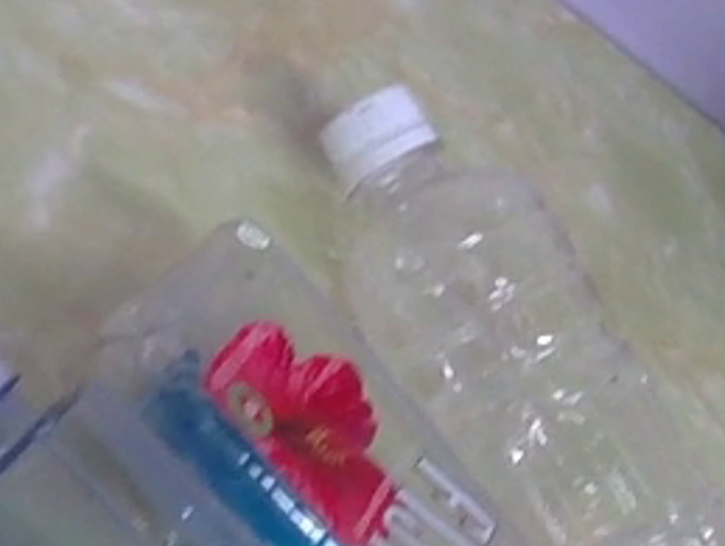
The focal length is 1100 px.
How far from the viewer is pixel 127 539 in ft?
0.626

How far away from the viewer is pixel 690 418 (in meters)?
0.469

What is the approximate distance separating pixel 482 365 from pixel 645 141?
10.94 inches

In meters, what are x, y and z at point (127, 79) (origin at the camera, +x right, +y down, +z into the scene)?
(-0.069, -0.057, 0.323)

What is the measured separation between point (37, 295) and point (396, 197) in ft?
0.371

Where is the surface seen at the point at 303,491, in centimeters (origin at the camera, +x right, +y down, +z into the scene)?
(-1.2, 4.6, 22.8)

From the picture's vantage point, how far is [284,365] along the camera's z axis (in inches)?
9.75

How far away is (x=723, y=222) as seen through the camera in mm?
580

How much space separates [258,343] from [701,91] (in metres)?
0.478

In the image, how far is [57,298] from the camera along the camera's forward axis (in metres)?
0.268

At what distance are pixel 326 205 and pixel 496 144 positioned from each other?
0.387 ft

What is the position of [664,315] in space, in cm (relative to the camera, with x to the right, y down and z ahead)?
(12.5, 1.9, 49.4)

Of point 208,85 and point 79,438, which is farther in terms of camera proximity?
point 208,85

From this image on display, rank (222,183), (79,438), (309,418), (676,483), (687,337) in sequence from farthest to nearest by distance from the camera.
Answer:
1. (687,337)
2. (222,183)
3. (676,483)
4. (309,418)
5. (79,438)

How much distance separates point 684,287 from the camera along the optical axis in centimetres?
51.9

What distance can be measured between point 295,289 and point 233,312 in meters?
0.018

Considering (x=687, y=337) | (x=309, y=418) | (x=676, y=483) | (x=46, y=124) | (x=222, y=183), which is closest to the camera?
(x=309, y=418)

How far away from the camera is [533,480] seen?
30.7 cm

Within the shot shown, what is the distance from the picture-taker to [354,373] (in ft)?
0.842

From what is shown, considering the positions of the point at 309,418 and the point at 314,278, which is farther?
the point at 314,278

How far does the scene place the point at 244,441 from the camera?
22.6 cm

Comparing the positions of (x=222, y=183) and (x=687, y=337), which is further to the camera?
(x=687, y=337)

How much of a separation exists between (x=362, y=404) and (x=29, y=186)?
0.339 ft
